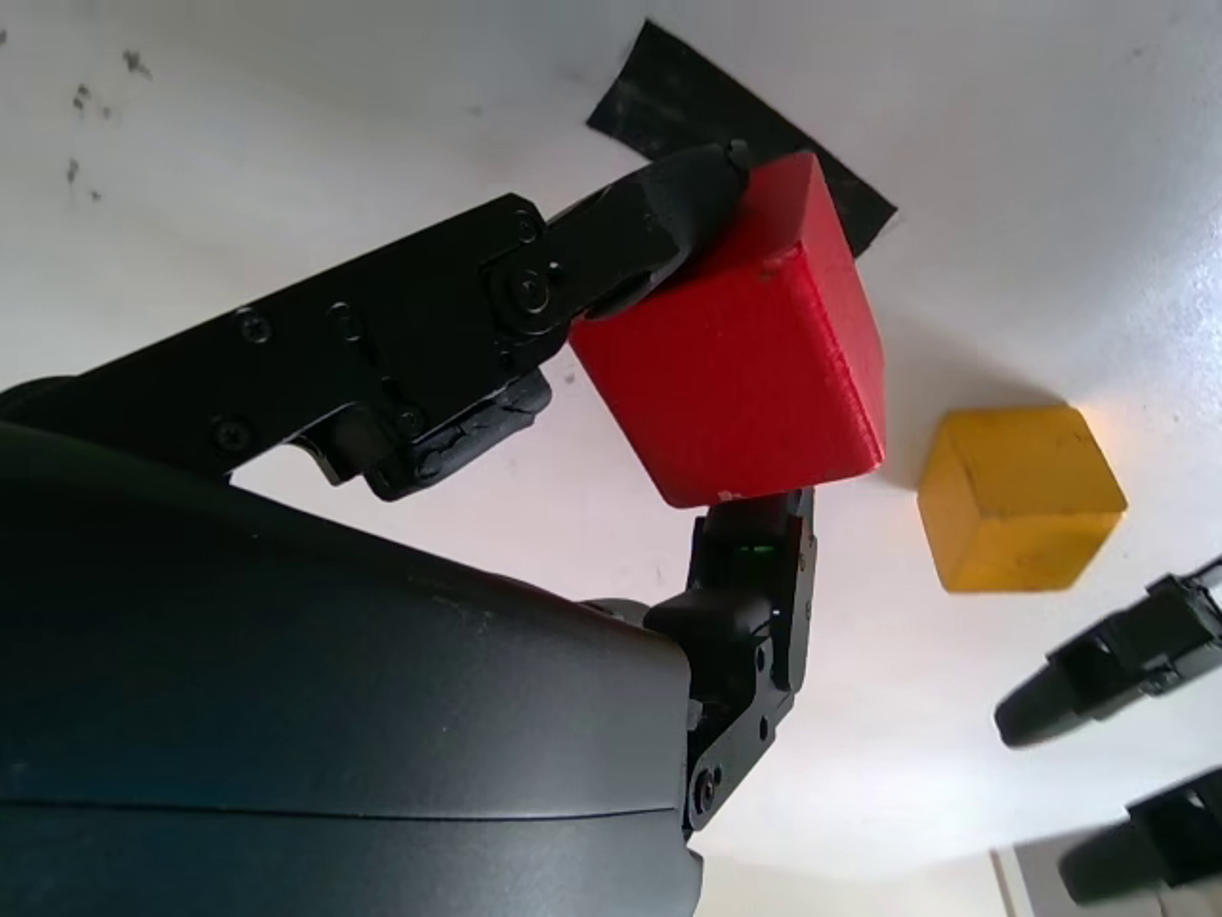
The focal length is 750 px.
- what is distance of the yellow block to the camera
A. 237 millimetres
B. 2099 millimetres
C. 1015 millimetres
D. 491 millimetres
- A
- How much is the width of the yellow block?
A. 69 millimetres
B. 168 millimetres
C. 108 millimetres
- A
